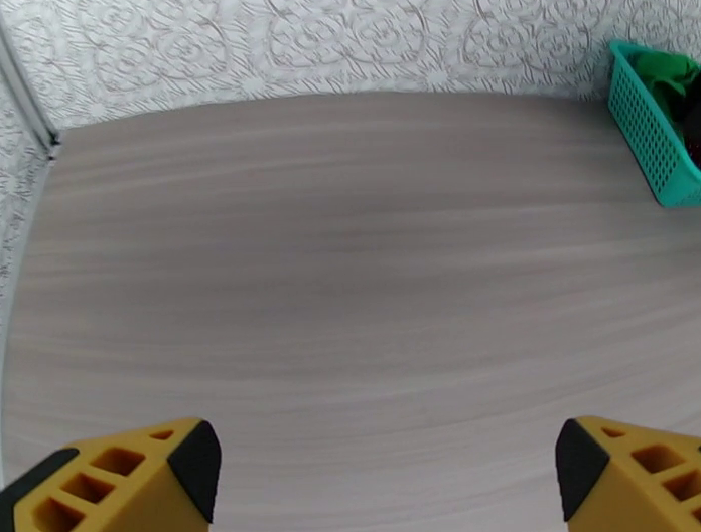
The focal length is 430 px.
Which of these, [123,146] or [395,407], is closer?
[395,407]

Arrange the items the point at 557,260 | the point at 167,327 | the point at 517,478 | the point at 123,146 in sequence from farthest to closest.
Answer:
the point at 123,146 → the point at 557,260 → the point at 167,327 → the point at 517,478

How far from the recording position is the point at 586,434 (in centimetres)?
7.8

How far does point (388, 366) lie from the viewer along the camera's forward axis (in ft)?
1.168

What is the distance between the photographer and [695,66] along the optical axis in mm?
431

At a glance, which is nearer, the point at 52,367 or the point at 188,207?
the point at 52,367

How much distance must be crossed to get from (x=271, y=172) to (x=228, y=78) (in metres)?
0.152

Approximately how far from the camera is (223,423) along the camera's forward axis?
32.6 cm

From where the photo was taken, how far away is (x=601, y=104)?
0.554 m

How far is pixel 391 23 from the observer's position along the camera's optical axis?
0.436m

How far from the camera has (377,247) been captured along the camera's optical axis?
0.411m

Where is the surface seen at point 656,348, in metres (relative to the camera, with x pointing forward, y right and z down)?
(0.365, 0.333, 0.095)

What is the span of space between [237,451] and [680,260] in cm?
55.3

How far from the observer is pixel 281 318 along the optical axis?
37.3 centimetres

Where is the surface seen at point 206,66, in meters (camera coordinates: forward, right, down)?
(0.456, -0.181, -0.242)

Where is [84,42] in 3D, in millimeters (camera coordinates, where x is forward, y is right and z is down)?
(379, -336, -268)

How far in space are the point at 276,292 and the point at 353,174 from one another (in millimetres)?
156

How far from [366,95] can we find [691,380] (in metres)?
0.541

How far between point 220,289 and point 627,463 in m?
0.367

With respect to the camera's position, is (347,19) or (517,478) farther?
(347,19)

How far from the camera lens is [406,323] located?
375mm

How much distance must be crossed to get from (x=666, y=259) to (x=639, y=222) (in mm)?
62

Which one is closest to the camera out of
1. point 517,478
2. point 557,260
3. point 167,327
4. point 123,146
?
point 517,478
